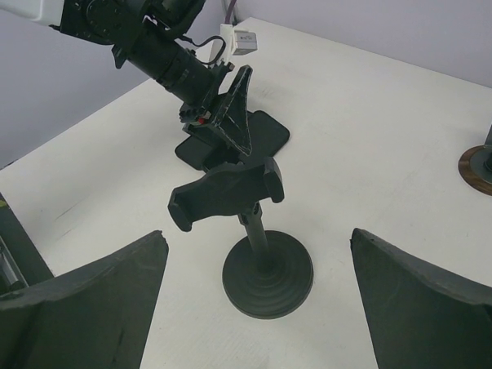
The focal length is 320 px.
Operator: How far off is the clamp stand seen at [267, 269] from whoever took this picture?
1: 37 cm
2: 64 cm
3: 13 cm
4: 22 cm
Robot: 1
